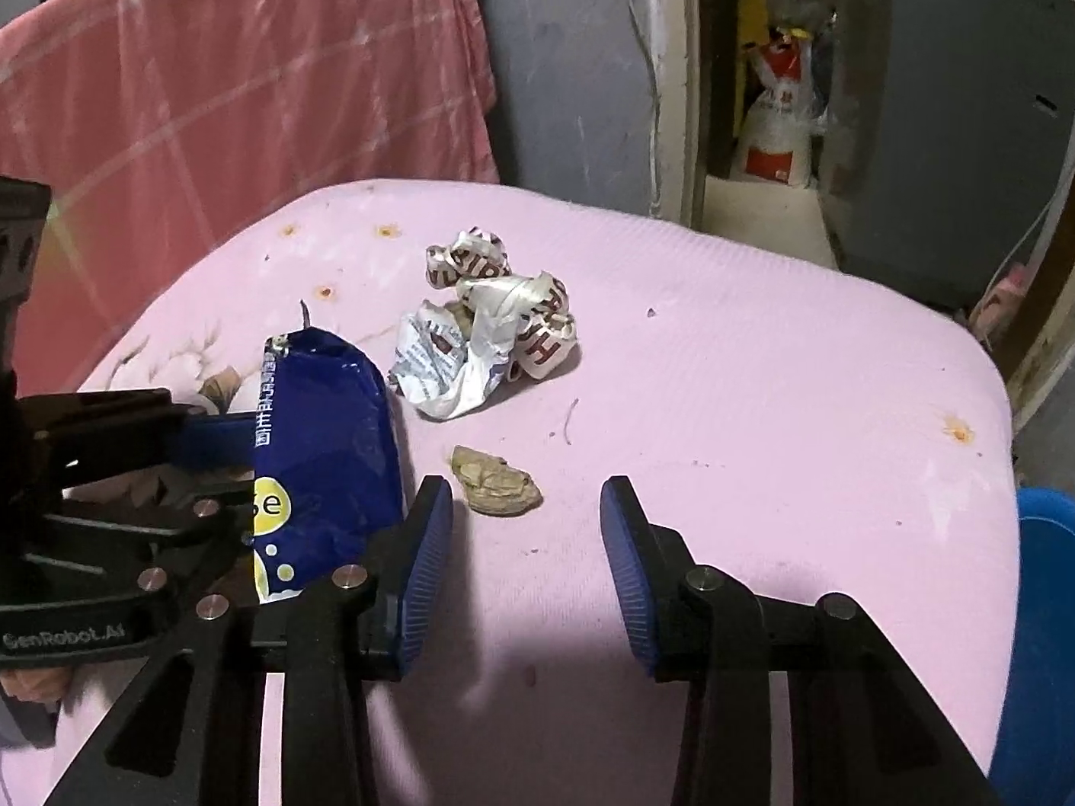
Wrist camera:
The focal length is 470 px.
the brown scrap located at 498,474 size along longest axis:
3 cm
